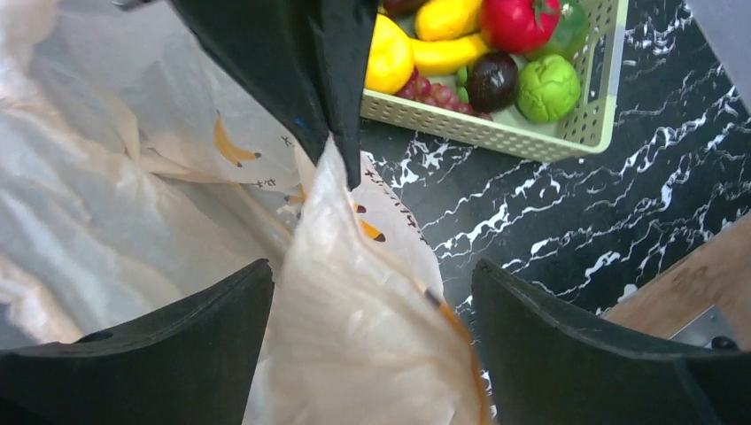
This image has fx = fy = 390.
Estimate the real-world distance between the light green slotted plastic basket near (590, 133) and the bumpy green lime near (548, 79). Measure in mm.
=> approx 71 mm
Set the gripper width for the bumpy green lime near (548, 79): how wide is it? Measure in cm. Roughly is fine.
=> Somewhere near 6 cm.
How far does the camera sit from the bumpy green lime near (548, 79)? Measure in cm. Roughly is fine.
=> It's 40 cm away.
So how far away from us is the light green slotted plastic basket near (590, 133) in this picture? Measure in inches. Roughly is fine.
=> It's about 16 in away.
